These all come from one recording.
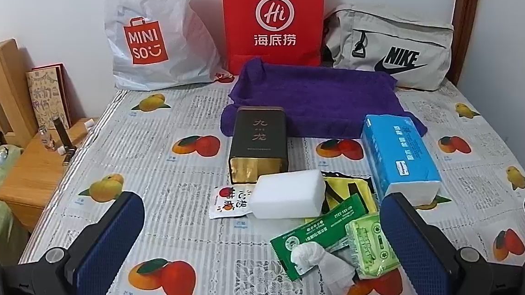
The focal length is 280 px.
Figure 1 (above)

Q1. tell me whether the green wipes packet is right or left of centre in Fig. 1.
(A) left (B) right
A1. (B) right

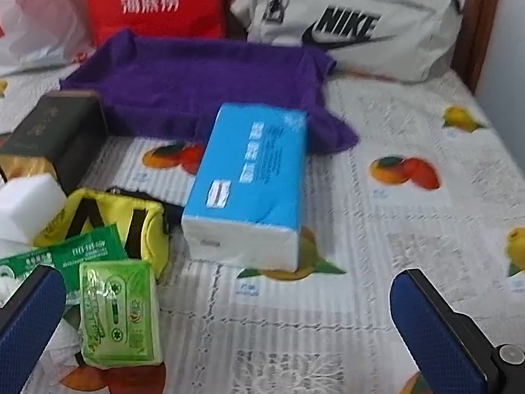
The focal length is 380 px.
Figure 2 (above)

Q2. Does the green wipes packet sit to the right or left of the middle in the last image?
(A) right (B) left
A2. (B) left

